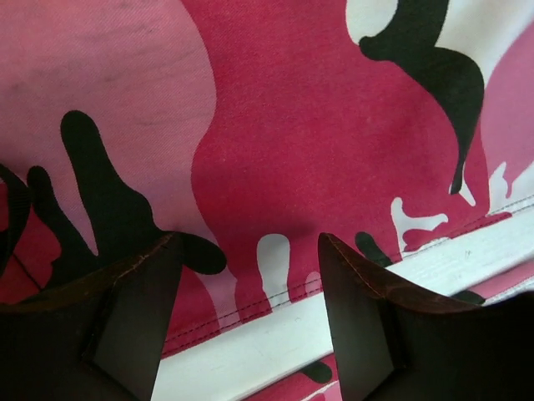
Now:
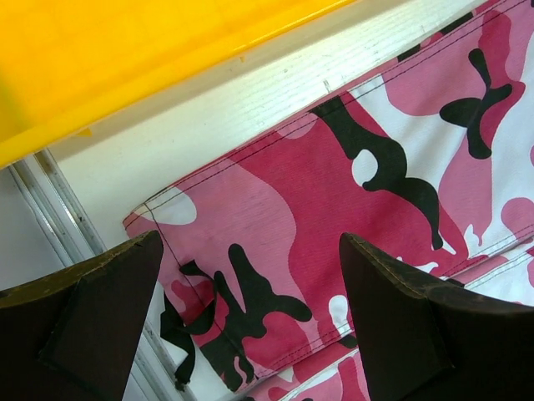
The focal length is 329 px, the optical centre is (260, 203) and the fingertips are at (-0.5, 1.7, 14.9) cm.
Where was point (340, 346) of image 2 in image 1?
[307, 380]
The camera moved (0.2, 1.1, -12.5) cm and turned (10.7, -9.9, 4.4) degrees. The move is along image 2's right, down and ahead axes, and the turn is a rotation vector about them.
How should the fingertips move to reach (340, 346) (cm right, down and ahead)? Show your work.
In image 1: (307, 380)
Lens distortion: small
With the camera's turn undone = (307, 380) rotated by (-10.7, 9.9, -4.4) degrees = (397, 473)
Parallax in y = 473 - 346 = 127 px
Pixels from centre = 473 - 203 = 270 px
Depth = (focal length · move down - pixels from centre · move ahead) / parallax = (329 · 1.1 - 270 · (-12.5)) / 127 = (361.9 - (-3375)) / 127 = 3736.9 / 127 = 29.4 cm
Right of the camera = (x - centre x) · depth / focal length = (340 - 260) · 29.4 / 329 = 7.1 cm
Down from the camera = (y - centre y) · depth / focal length = (346 - 203) · 29.4 / 329 = 12.8 cm
From the fingertips = (right, down, depth) - fingertips = (7.1, 12.8, 29.4) - (-0.5, 1.7, 14.9) = (7.6, 11.1, 14.5) cm
Between the fingers? no
